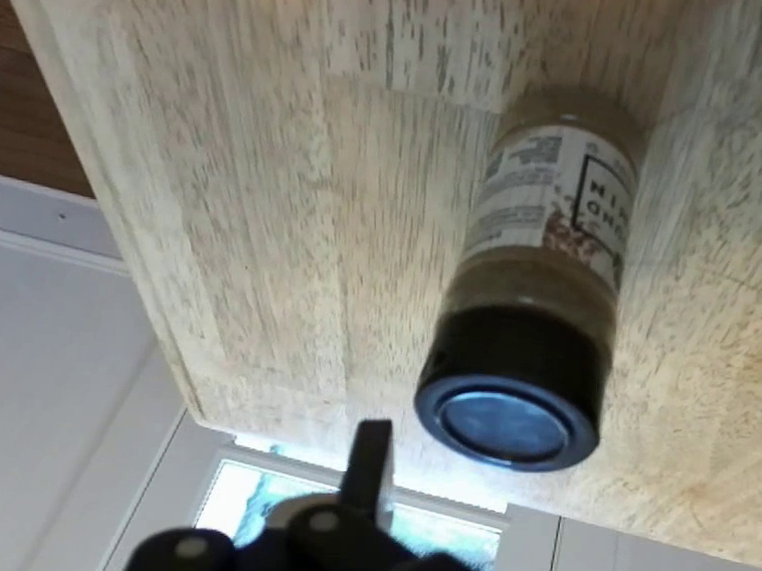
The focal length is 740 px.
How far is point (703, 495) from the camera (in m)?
0.389
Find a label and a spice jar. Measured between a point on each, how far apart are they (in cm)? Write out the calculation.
Label: pixel (557, 191), depth ≈ 18.5 cm
Spice jar: pixel (521, 349), depth ≈ 16.1 cm
Gap in the image plane ≈ 4.2 cm
Depth gap = 18.5 − 16.1 = 2.4 cm
Straight-line distance = √(gap in the image plane² + depth gap²) = √(4.2² + 2.4²) = 4.8 cm
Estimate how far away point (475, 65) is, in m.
0.216
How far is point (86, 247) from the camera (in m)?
2.017
